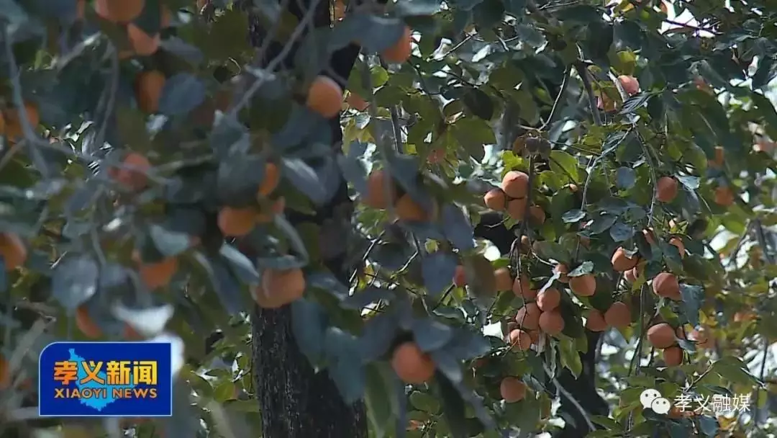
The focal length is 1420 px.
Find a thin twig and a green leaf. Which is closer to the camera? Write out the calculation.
Thin twig: pixel (557, 99), depth ≈ 280.4 cm
Green leaf: pixel (345, 364), depth ≈ 163.7 cm
Depths: 163.7 < 280.4
Closer: green leaf
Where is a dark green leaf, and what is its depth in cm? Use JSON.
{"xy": [309, 328], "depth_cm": 165.7}
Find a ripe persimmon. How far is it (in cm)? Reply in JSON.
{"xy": [279, 288], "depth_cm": 167.8}
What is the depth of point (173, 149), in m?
1.715
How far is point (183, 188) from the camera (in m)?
1.651
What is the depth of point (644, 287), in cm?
278.8
